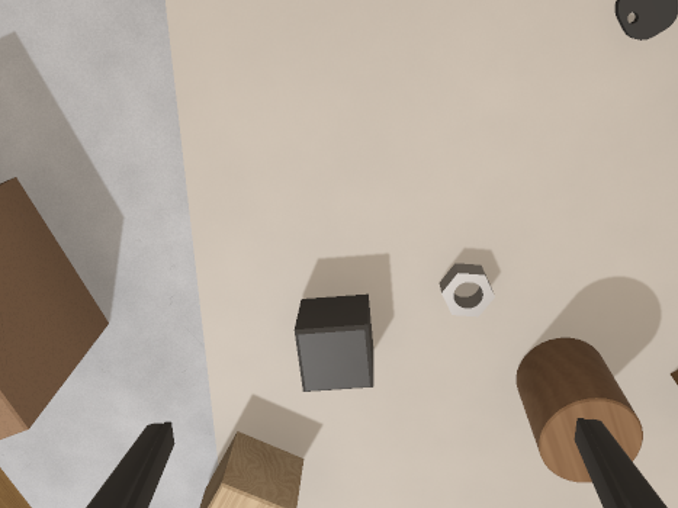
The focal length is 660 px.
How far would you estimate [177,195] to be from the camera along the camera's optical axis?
0.885 feet

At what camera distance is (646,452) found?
1.009ft

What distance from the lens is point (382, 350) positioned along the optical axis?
292mm

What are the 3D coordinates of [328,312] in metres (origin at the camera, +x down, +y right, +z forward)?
(0.024, -0.004, 0.268)

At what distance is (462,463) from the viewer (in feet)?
1.032

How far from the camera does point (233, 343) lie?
0.294m

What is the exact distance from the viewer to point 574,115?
0.808 ft

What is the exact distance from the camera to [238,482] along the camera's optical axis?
28.5 centimetres

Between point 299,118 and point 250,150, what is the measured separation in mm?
24

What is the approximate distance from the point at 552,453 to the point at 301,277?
12.2 cm

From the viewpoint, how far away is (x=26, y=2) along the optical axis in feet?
0.797

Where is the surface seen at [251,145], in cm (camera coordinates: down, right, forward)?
(-4.3, -3.4, 25.8)

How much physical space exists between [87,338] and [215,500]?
0.085m

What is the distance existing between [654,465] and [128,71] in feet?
0.958
